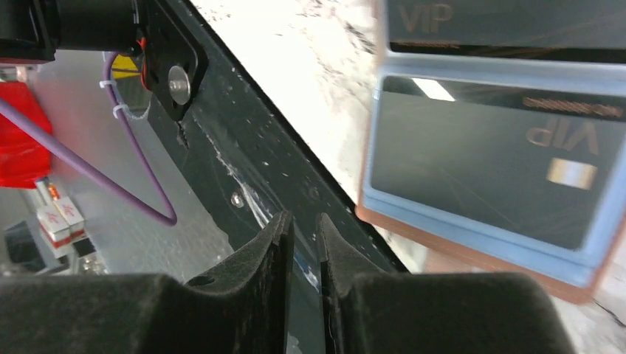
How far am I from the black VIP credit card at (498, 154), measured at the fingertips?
About 0.085 metres
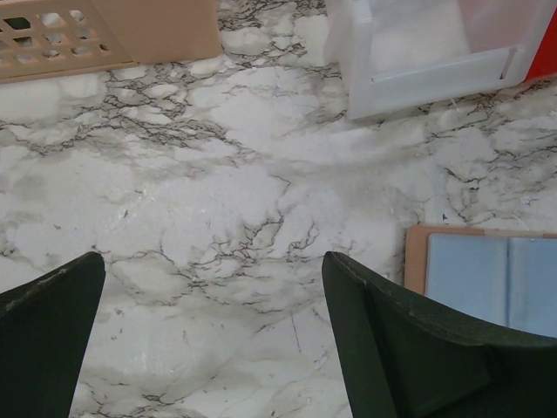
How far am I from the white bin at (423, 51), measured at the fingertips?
About 0.250 metres
